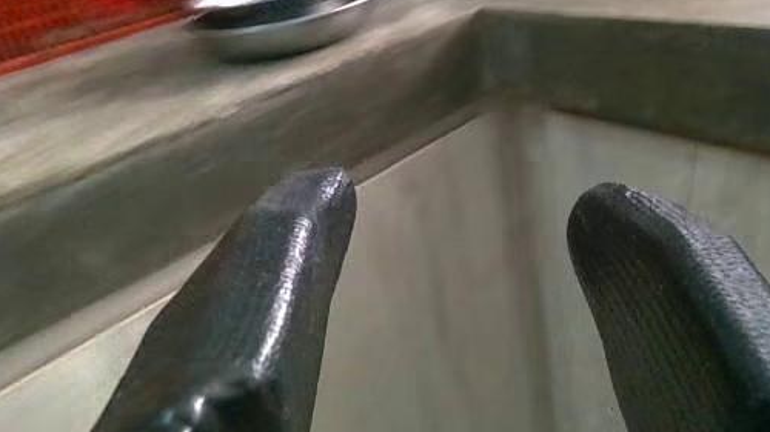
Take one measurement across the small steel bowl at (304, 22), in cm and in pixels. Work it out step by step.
True span ≈ 12.8 cm
Edge pixels: (205, 47), (372, 6)
Apparent span = sqrt((372 - 205)^2 + (47 - 6)^2) = 172 px
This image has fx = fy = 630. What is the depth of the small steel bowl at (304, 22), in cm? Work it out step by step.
Distance from the camera = focal length * true span / apparent span = 630 * 12.8 / 172 = 46.9 cm
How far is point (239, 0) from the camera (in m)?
0.54
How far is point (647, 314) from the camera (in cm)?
7.5
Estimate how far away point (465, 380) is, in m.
0.60
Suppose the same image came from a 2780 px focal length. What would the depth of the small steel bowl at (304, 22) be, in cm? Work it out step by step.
Distance from the camera = focal length * true span / apparent span = 2780 * 12.8 / 172 = 206.9 cm
